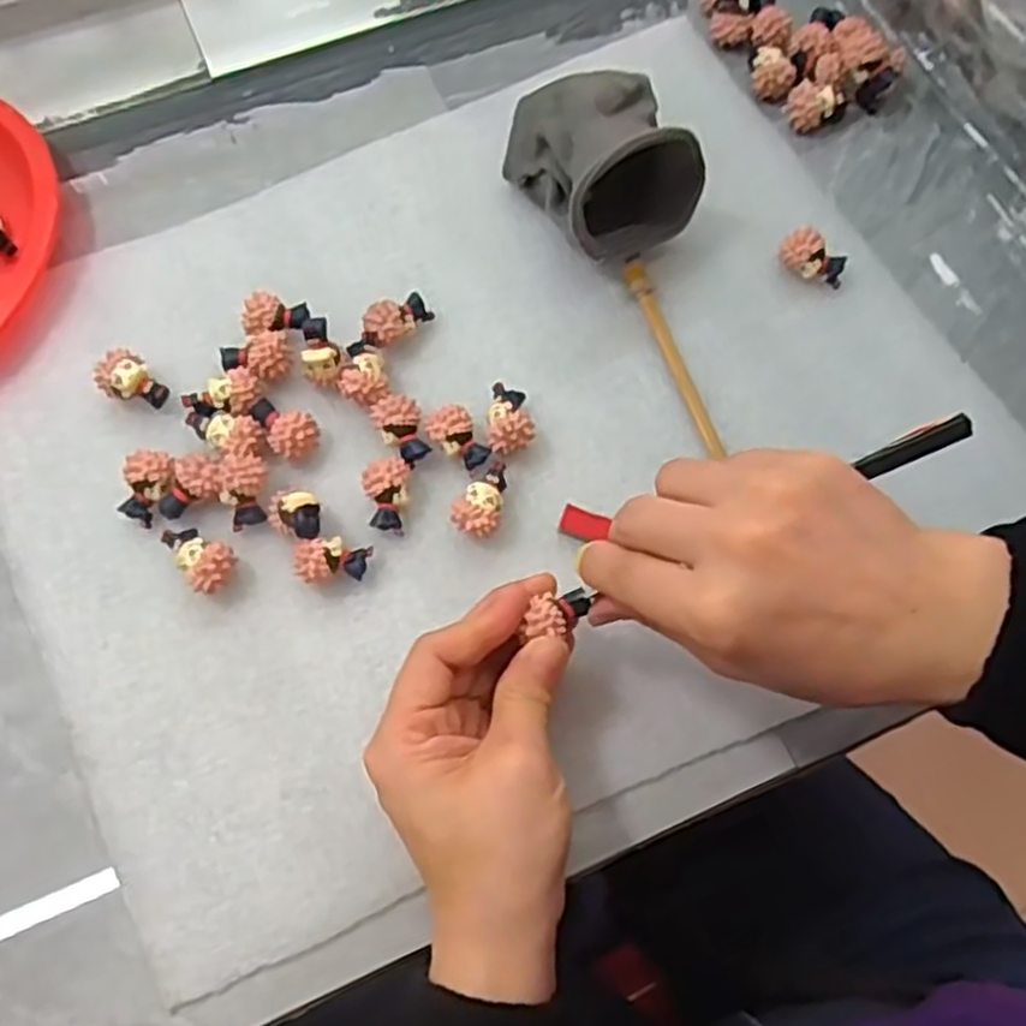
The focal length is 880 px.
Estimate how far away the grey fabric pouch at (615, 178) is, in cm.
39.7
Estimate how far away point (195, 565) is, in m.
0.34
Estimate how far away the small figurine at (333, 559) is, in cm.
35.3
